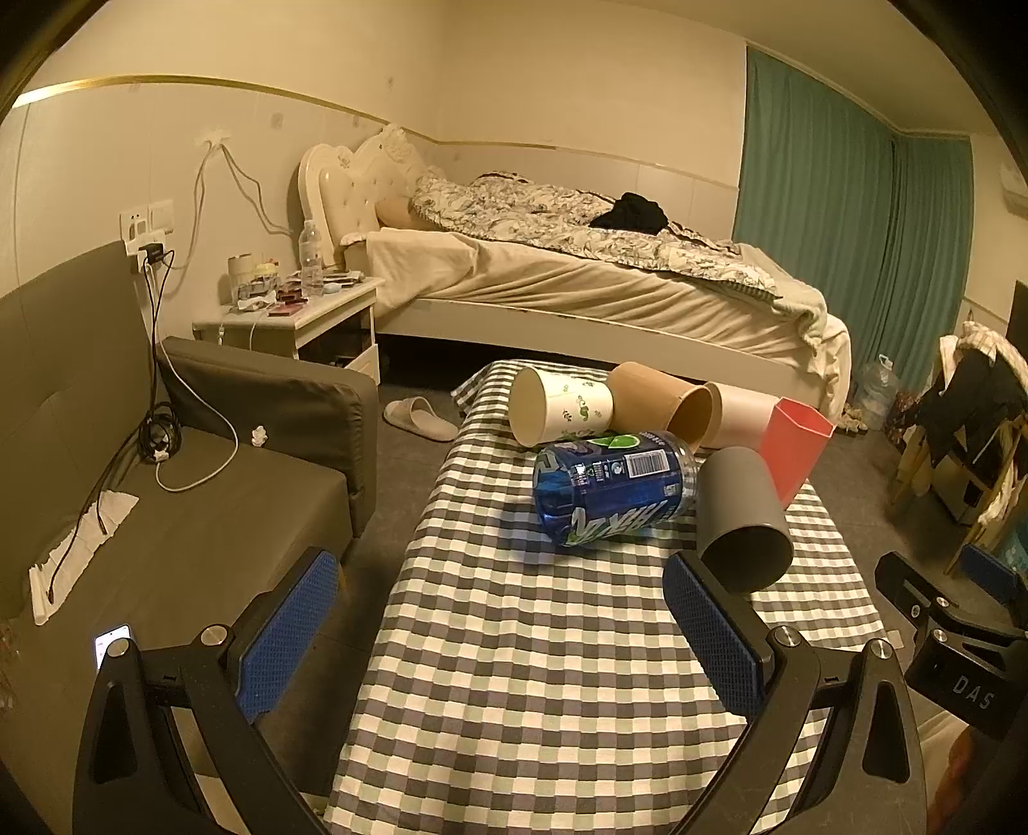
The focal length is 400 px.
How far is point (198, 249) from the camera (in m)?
0.74
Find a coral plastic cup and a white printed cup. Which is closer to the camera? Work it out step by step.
Coral plastic cup: pixel (797, 433), depth ≈ 26.6 cm
White printed cup: pixel (547, 407), depth ≈ 32.4 cm
Compare the depths: 26.6 < 32.4
Closer: coral plastic cup
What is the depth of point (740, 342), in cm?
115.2
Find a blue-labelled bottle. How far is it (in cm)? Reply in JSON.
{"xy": [608, 485], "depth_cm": 24.1}
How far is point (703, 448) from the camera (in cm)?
39.2
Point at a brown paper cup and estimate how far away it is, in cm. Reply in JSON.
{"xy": [651, 401], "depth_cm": 33.0}
